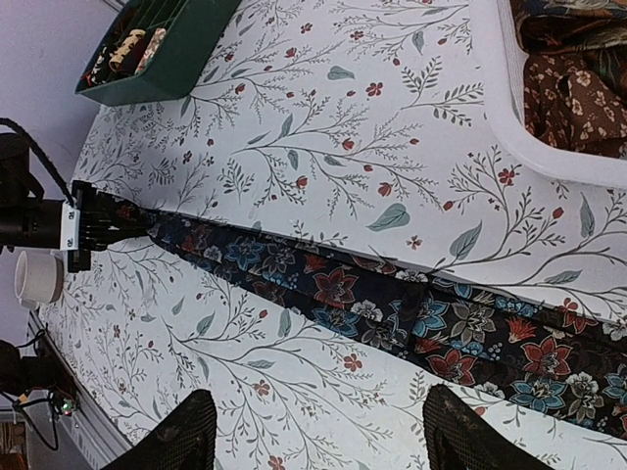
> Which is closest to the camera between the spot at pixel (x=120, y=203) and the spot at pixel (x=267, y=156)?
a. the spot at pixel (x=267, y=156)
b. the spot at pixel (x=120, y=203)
a.
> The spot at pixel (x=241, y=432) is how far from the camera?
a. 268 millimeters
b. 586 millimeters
a.
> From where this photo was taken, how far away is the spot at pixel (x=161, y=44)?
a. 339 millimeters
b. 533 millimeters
a.
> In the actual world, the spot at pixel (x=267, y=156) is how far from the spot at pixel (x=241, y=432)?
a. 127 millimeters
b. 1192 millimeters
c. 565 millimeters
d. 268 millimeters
d.
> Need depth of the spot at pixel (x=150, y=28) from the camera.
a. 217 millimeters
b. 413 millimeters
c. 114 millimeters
b.
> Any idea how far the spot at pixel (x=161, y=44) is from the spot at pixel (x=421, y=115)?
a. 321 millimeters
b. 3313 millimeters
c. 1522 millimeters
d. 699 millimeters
a.
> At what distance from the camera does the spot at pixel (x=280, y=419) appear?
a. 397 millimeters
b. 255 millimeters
b.
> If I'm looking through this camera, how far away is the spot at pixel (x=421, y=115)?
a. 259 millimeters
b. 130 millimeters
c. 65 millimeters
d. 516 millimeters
a.
